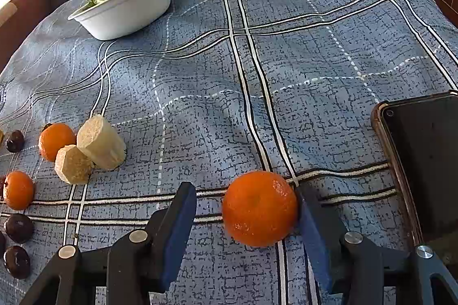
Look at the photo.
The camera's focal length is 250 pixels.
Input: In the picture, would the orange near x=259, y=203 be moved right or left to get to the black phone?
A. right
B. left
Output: A
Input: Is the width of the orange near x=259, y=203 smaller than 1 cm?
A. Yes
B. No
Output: B
